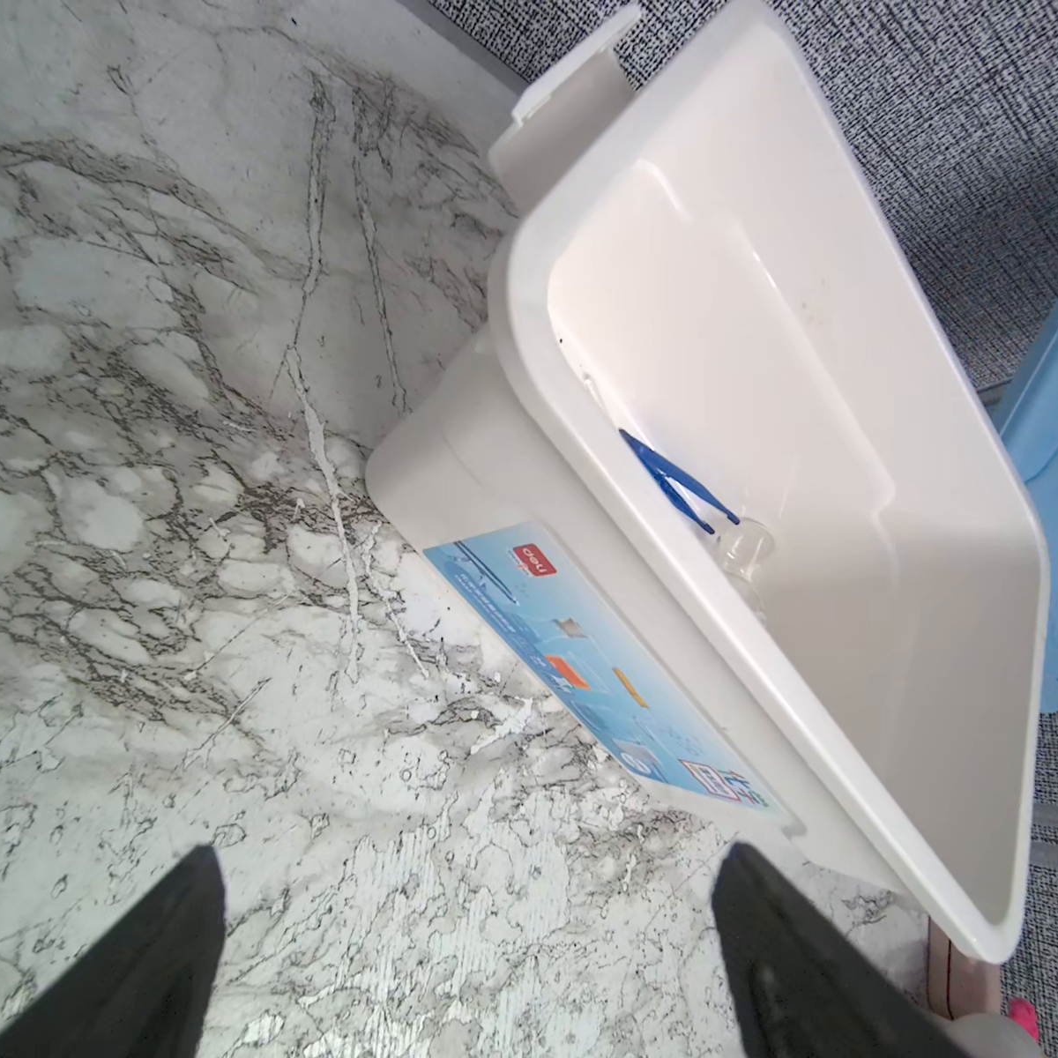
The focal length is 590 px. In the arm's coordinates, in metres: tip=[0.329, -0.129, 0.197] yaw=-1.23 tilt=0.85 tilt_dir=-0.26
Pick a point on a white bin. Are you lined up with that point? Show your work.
White bin: at (710, 314)
Going straight down, the gripper lands at: (219, 754)
Error right in the picture ≈ 0.234 m
Error up in the picture ≈ 0.220 m
Picture right, in the arm's axes = (cos(yaw), sin(yaw)) = (cos(-1.23), sin(-1.23)) = (0.334, -0.942)
Picture up, in the arm's axes = (-sin(yaw), cos(yaw)) = (0.942, 0.334)
Move = error right * picture right + error up * picture up = 0.234 * (0.334, -0.942) + 0.220 * (0.942, 0.334) = (0.285, -0.147) m
Target = tip + move = (0.329, -0.129) + (0.285, -0.147) = (0.614, -0.276) m
Distance to move = sqrt(0.285^2 + (-0.147)^2) = 0.321 m
Lined up (within 0.02 m)? 0.321 >= 0.02, so no
